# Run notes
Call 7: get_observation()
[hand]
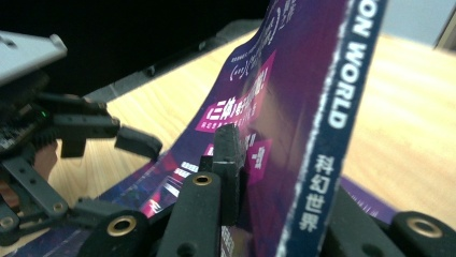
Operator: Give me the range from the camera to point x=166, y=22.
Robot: Maybe 126.5 cm.
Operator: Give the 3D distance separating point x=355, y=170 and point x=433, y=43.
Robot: 133.9 cm or so.
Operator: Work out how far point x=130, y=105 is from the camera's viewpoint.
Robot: It's roughly 33.9 cm from the lens.
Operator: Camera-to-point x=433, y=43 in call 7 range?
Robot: Its depth is about 112.2 cm.
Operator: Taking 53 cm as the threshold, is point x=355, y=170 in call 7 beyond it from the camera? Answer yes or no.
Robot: No.
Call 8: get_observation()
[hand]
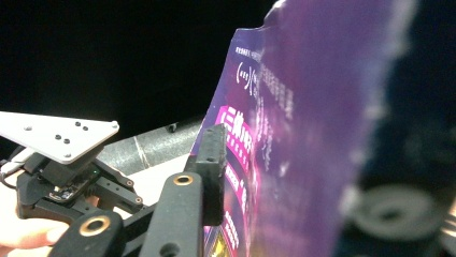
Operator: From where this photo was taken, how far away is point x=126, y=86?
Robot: That's 121.9 cm.
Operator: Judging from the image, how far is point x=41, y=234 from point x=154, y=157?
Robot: Best guess: 129.7 cm.
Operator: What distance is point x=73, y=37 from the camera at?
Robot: 99.5 cm or so.
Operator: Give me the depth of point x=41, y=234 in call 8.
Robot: Roughly 17.8 cm from the viewpoint.
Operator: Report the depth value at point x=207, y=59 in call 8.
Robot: Roughly 136.7 cm.
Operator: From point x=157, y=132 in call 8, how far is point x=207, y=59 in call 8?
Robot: Around 65.2 cm.
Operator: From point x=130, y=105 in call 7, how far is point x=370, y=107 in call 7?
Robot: Just about 31.4 cm.
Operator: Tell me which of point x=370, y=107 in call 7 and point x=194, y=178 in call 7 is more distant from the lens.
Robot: Point x=370, y=107 in call 7 is further.
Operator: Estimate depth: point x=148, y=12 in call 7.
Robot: That's 117.3 cm.
